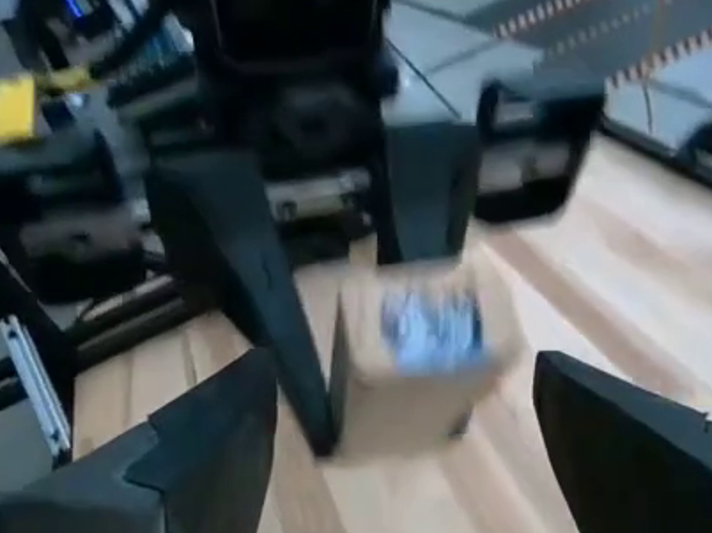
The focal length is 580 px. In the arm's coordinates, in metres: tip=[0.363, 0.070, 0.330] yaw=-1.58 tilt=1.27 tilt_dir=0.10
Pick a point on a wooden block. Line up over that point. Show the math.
Wooden block: at (425, 330)
Spot straight below the gripper: (416, 373)
Error right in the picture: about 0.006 m
Error up in the picture: about -0.007 m (measured parallel to the ground, though from here the point appears above the landing spot)
Picture right, in the arm's axes = (cos(yaw), sin(yaw)) = (cos(-1.58), sin(-1.58)) = (-0.009, -1.000)
Picture up, in the arm's axes = (-sin(yaw), cos(yaw)) = (1.000, -0.009)
Move = error right * picture right + error up * picture up = 0.006 * (-0.009, -1.000) + (-0.007) * (1.000, -0.009) = (-0.007, -0.006) m
Target = tip + move = (0.363, 0.070) + (-0.007, -0.006) = (0.356, 0.064) m
Length of the move = sqrt((-0.007)^2 + (-0.006)^2) = 0.009 m
Lined up before moving (within 0.02 m)? 0.009 < 0.02, so yes
